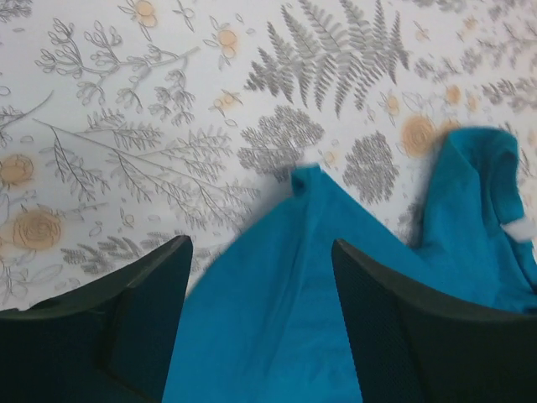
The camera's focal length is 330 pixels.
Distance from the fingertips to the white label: 30.1 cm.
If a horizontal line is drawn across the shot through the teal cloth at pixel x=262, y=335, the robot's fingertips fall above it.
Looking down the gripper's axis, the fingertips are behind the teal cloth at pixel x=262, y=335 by 0.9 cm.
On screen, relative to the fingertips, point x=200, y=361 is lower.
